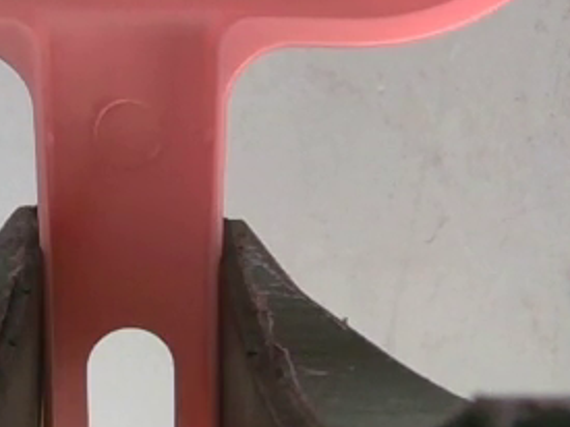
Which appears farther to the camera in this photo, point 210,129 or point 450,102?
point 450,102

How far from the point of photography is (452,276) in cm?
42.2

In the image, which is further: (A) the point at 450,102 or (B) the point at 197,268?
(A) the point at 450,102

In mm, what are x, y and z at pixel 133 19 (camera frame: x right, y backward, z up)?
(-20, -113, 25)

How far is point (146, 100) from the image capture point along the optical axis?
0.380 feet

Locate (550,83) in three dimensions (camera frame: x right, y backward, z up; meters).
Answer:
(0.125, -0.447, 0.063)

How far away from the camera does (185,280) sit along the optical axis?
0.401 feet

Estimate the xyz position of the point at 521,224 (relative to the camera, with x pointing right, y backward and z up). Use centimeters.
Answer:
(10.8, -43.9, -0.4)

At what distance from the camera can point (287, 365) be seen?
0.087 meters

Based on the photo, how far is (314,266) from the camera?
0.390 metres

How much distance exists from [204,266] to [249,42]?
0.031 meters

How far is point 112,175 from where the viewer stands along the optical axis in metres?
0.117

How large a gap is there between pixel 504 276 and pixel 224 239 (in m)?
0.324

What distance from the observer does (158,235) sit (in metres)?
0.120

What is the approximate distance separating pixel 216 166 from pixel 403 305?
300mm

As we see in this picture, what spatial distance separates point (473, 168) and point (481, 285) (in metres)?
0.053

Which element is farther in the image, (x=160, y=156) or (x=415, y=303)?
(x=415, y=303)

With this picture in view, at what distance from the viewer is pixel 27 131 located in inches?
13.15

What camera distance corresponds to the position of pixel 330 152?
39.3 centimetres

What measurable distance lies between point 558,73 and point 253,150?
0.547 feet
